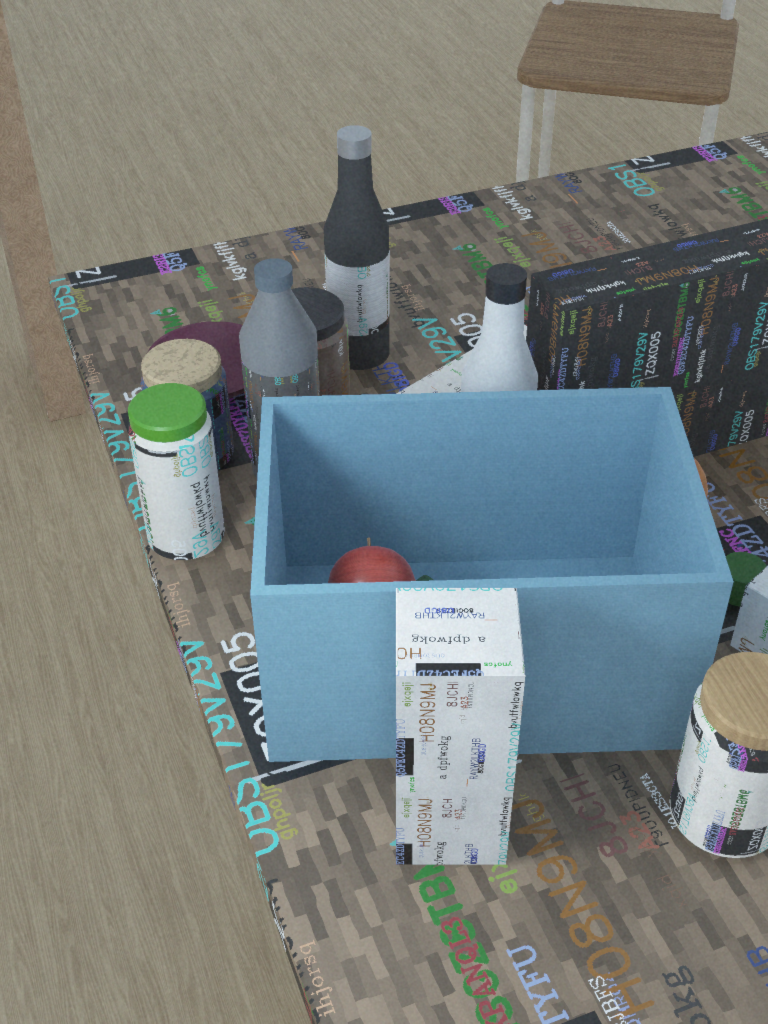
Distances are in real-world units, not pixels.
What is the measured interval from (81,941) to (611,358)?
1.17 m

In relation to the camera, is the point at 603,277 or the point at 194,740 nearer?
the point at 603,277

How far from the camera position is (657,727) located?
0.90 m

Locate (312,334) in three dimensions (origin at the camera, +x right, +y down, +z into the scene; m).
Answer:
(-0.058, -0.143, 1.045)

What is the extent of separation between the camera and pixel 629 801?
2.910ft

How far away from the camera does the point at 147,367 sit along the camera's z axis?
3.552 feet

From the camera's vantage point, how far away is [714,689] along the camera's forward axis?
31.19 inches

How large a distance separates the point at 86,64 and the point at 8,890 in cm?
276.3

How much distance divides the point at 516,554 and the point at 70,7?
368.1 centimetres

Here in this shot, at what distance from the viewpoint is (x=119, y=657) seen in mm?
2125

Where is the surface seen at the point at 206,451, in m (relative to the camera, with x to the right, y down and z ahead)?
(-0.137, -0.047, 0.999)

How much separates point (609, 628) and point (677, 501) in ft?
0.42

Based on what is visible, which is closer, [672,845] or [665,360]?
[672,845]

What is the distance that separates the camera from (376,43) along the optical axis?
3925 mm

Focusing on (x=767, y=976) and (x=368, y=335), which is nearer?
(x=767, y=976)

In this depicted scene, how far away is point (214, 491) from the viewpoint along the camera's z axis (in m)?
1.03

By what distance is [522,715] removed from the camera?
34.94 inches
